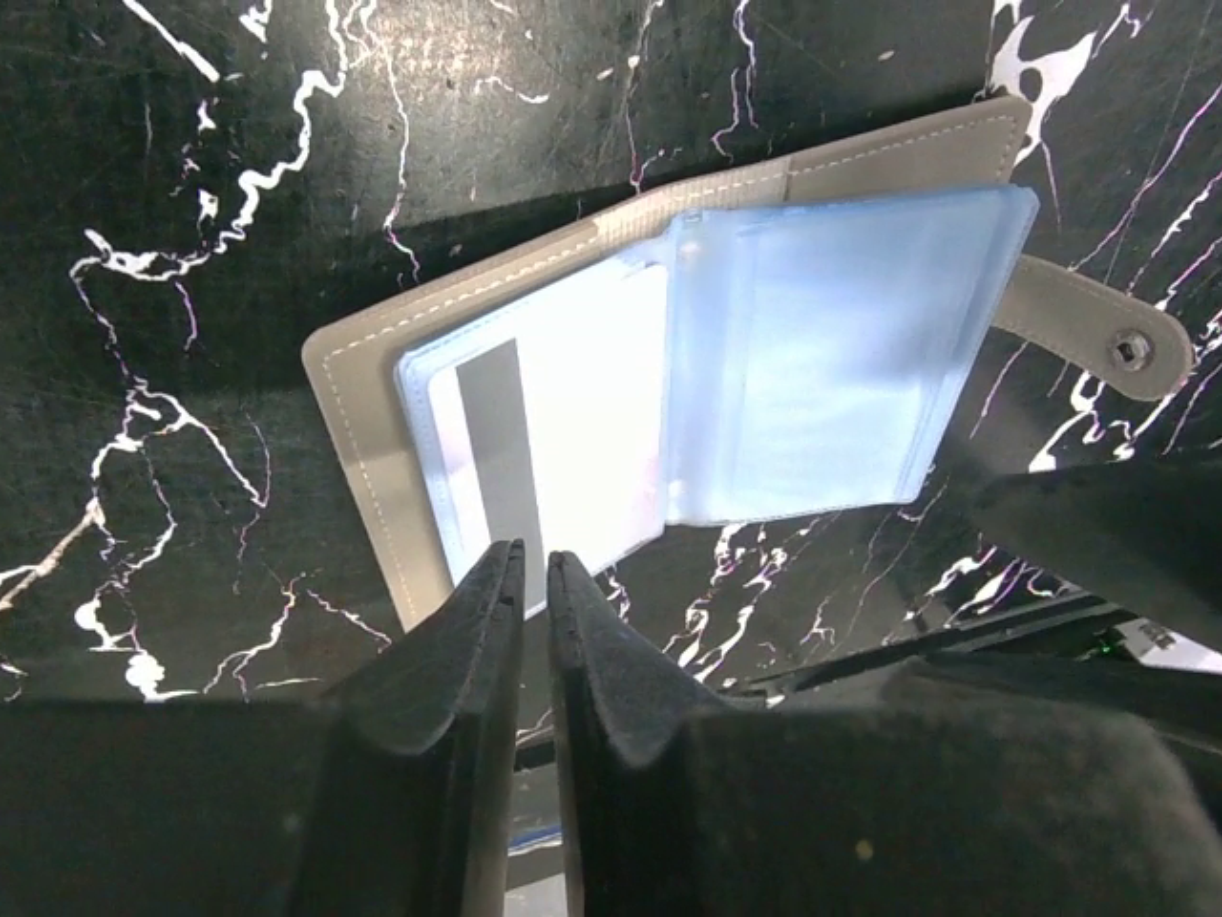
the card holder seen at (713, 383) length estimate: 5.1 inches
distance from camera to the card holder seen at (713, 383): 7.4 inches
